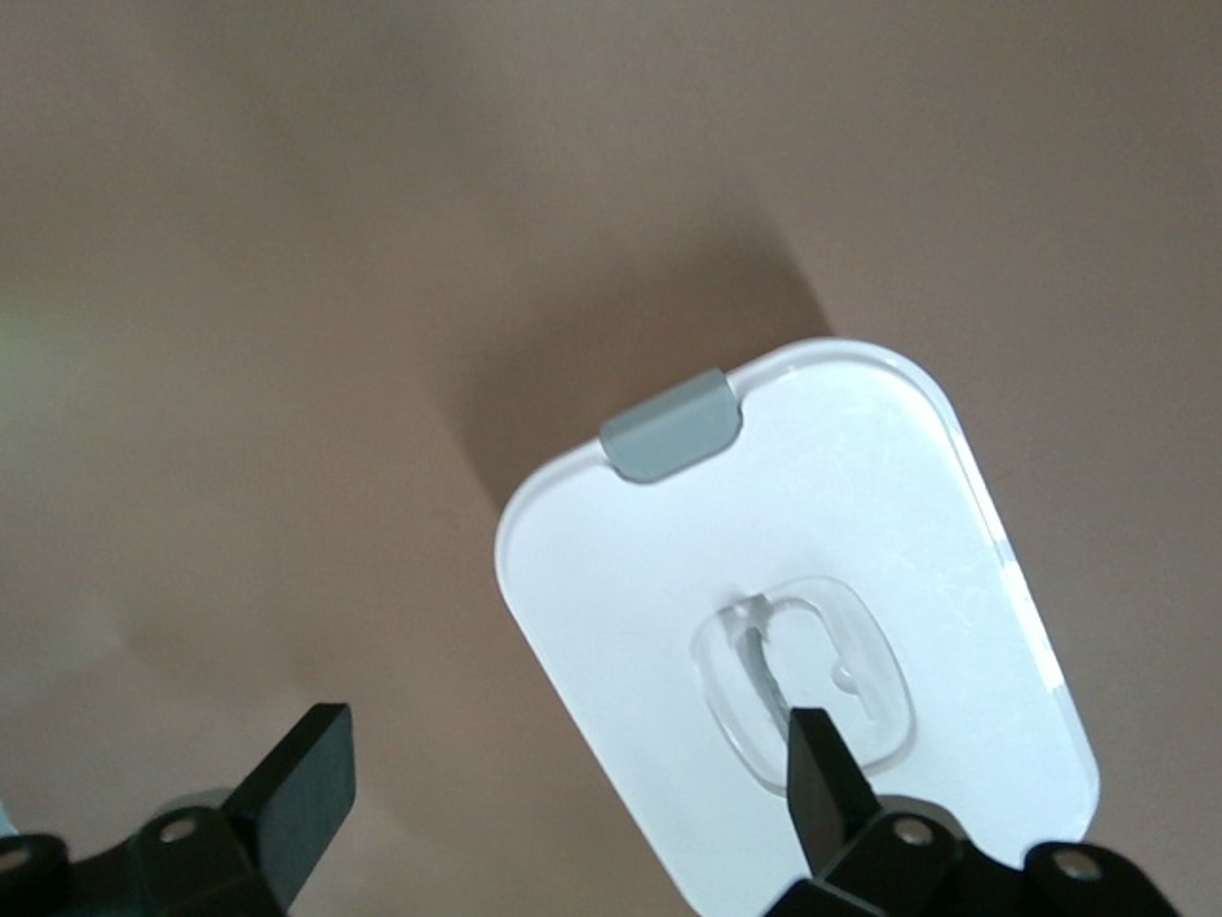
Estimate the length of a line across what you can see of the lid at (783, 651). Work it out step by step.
Physical size ≈ 23.6 cm
Edge pixels: (585, 735), (1013, 555)
Size in the image = sqrt((1013 - 585)^2 + (735 - 555)^2) = 464 px
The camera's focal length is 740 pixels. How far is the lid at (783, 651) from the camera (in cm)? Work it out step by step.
Distance from the camera = focal length * physical size / size in the image = 740 * 23.6 / 464 = 37.6 cm
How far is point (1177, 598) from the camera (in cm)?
50.8
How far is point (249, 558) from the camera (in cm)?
56.1
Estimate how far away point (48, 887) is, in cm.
9.6
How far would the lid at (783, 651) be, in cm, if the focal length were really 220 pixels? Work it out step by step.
Distance from the camera = focal length * physical size / size in the image = 220 * 23.6 / 464 = 11.2 cm
